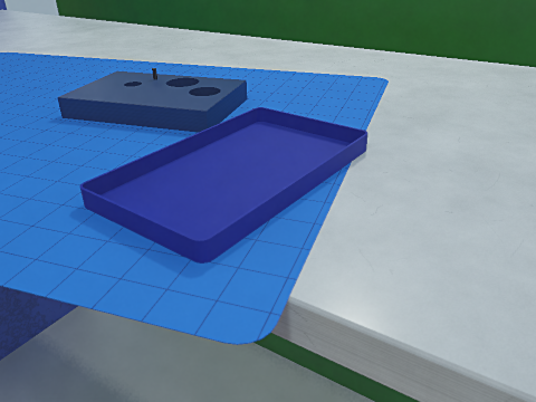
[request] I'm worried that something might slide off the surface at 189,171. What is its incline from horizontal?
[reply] 0 deg.
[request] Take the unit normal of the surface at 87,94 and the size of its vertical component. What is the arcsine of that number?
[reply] 89 deg.
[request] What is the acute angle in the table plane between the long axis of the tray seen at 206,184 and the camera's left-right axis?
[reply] 53 deg.
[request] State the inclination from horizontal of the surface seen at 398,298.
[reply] 0 deg.
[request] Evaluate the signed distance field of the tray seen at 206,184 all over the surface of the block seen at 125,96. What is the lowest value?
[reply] 0.7 in.
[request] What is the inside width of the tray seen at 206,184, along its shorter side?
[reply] 4.2 in.
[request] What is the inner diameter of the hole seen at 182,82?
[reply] 1.3 in.
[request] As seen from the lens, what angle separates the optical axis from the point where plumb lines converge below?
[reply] 61 deg.
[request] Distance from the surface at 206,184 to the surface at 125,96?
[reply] 6.7 in.
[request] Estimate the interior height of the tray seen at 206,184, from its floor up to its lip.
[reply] 0.5 in.
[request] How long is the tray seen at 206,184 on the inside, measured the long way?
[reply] 7.3 in.
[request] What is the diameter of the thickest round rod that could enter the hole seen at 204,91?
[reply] 1.2 in.
